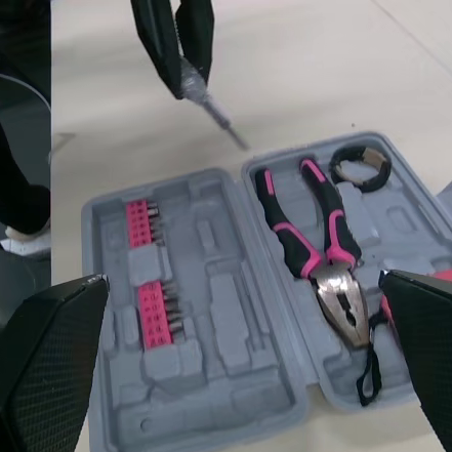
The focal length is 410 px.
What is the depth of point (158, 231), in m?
0.304
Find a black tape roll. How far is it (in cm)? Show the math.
Position in the image: (364, 154)
Opposite edges: (331, 157), (387, 177)
Apparent size = sqrt((387 - 331)^2 + (177 - 157)^2) = 59 px
Real size ≈ 4.4 cm
Distance = focal length * real size / apparent size = 410 * 4.4 / 59 = 30.6 cm
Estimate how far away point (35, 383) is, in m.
0.062
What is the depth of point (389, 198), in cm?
29.6
